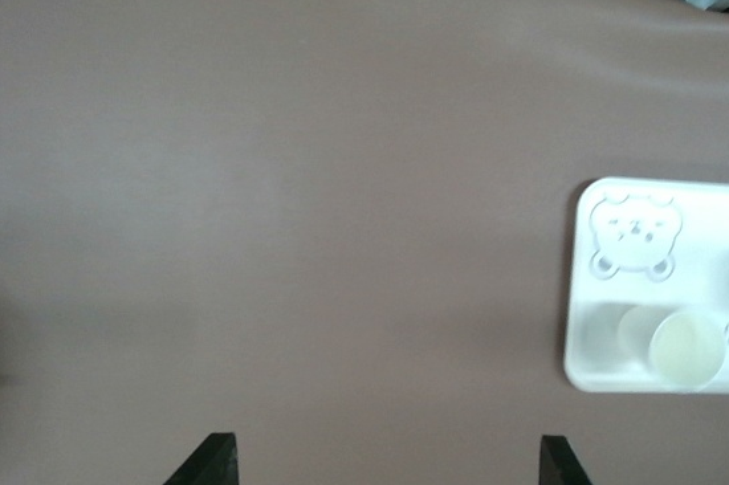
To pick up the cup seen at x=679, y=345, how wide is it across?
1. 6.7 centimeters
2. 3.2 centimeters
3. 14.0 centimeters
1
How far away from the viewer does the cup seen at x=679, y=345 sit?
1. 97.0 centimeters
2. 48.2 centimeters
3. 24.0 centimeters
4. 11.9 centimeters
2
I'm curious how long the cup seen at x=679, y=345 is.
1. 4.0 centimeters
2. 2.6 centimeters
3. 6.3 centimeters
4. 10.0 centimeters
4
